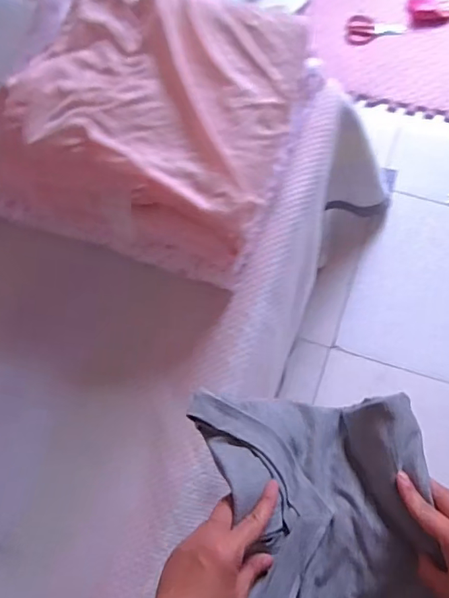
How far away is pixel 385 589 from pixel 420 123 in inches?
58.59

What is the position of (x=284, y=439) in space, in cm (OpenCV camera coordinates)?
(6.6, 15.4, 51.7)

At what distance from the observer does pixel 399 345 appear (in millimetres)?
1327

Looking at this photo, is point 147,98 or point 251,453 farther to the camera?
point 147,98

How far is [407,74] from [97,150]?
1254 mm

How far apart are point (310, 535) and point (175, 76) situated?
684 mm

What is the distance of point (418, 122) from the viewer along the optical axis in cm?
157.2

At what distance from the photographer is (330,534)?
476 mm

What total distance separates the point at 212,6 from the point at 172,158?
0.267 m

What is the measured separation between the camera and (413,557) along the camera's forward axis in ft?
1.424

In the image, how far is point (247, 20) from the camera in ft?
2.758

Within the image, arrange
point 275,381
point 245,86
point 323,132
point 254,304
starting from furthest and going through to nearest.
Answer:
point 275,381 > point 323,132 > point 254,304 > point 245,86

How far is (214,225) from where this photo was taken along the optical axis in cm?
77.8

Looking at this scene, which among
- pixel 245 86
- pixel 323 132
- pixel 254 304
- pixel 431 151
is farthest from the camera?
pixel 431 151

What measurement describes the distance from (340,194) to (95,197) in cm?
68.3

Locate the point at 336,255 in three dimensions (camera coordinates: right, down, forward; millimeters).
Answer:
(320, -119, 1371)

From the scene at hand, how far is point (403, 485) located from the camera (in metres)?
0.449

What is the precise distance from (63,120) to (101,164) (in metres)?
0.084

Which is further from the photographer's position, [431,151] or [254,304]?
[431,151]

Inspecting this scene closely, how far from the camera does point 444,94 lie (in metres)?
1.577

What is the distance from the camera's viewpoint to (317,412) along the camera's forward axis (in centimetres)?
55.4

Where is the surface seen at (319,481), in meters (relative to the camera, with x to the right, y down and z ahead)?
(0.104, 0.199, 0.510)

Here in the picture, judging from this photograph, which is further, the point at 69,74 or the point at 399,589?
the point at 69,74
